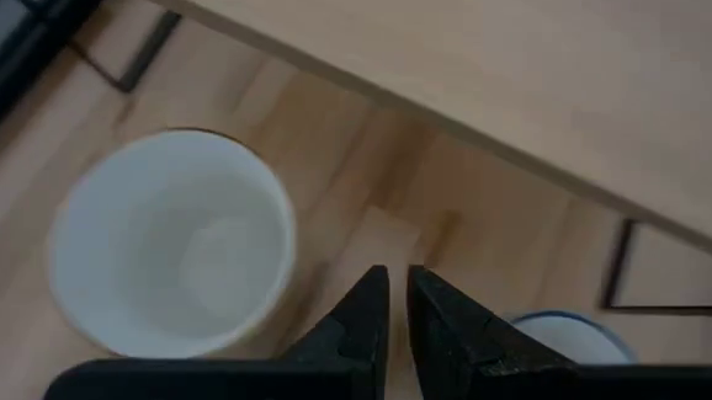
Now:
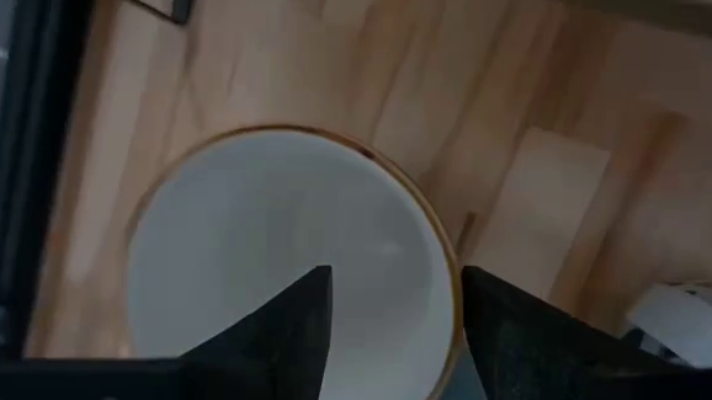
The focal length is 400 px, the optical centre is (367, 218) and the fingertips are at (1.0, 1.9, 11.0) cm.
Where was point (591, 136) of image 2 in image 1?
[409, 217]
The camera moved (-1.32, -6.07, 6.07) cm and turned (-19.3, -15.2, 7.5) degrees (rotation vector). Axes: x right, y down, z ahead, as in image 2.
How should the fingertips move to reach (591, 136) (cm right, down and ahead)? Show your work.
In image 1: (409, 217)
Lens distortion: small
With the camera's turn undone = (409, 217) rotated by (19.3, 15.2, -7.5) degrees = (519, 57)
Disparity in y = 57 - 136 = -79 px
Pixels from centre = 57 - 218 = -161 px
Depth = (focal length × move down - pixels from centre × move ahead) / disparity = (400 × (-6.07) - (-161) × 6.07) / (-79) = (-2428 - (-977.27)) / (-79) = -1450.73 / (-79) = 18.4 cm
Right of the camera = (x - centre x) × depth / focal length = (591 - 367) × 18.4 / 400 = 10.3 cm
Down from the camera = (y - centre y) × depth / focal length = (136 - 218) × 18.4 / 400 = -3.8 cm
From the fingertips = (right, down, depth) - fingertips = (10.3, -3.8, 18.4) - (1.0, 1.9, 11.0) = (9.3, -5.7, 7.4) cm
Is that point where the fingertips would close? no
